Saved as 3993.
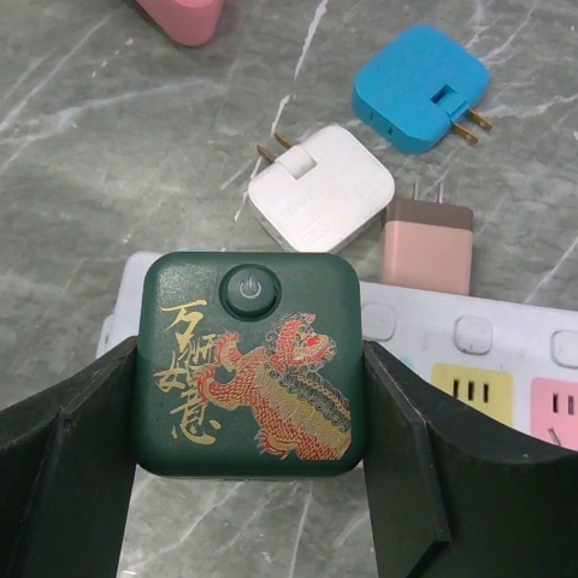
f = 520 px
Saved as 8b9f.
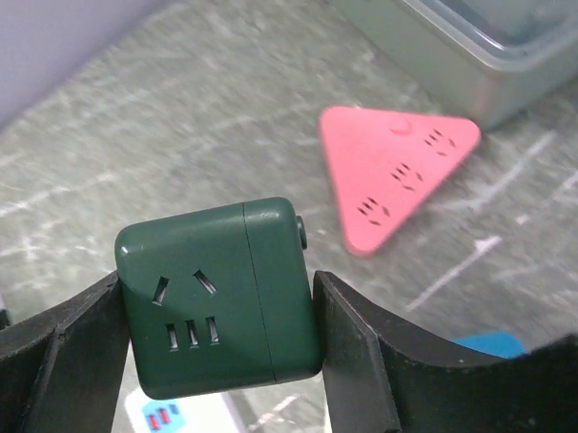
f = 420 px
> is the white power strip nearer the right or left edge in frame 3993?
right
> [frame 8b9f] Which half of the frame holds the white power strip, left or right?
left
